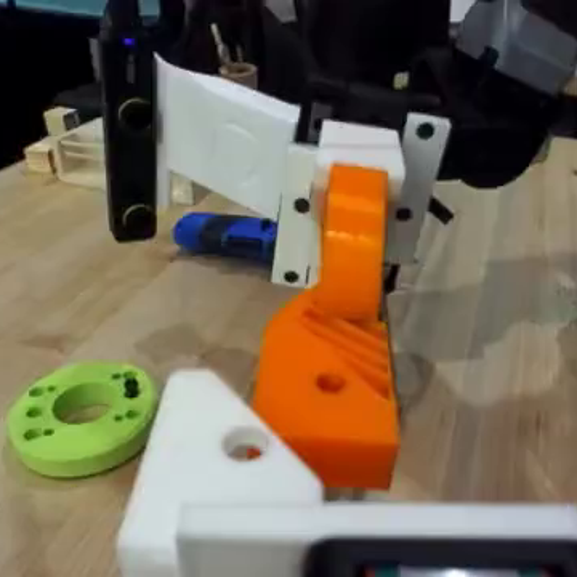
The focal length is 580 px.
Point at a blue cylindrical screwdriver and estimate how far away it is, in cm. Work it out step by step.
Location: (225, 236)
Opposite edges: (221, 255), (227, 215)
Span in the image = √((227 − 221)² + (255 − 215)²) = 40 px
Real span ≈ 3.8 cm
Depth = focal length × real span / span in the image = 580 × 3.8 / 40 = 55.1 cm
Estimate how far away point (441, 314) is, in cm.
49.3
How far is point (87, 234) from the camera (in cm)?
59.6
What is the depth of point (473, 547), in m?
0.11
